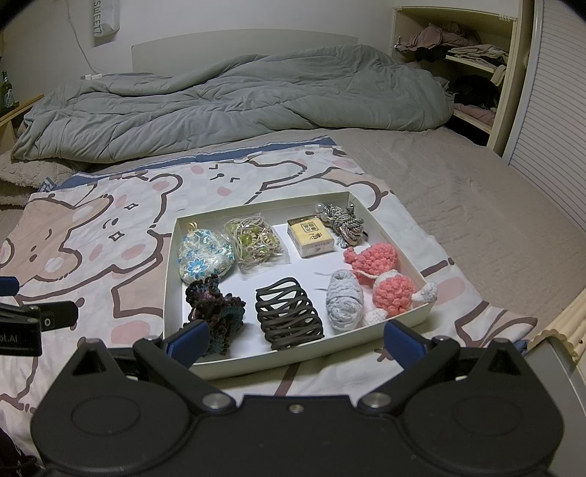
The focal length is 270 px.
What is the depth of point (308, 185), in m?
0.581
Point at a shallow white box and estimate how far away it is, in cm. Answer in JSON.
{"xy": [233, 365], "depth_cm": 25.2}
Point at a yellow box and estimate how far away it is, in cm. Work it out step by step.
Location: (308, 232)
Edge pixels: (292, 240), (327, 230)
Size in pixels = √((327 - 292)² + (240 - 230)²) = 36 px
Real size ≈ 5.8 cm
Depth = focal length × real size / size in pixels = 270 × 5.8 / 36 = 43.5 cm
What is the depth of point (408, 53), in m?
1.136
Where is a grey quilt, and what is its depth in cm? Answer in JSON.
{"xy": [114, 118], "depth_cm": 69.8}
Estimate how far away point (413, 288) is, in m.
0.314
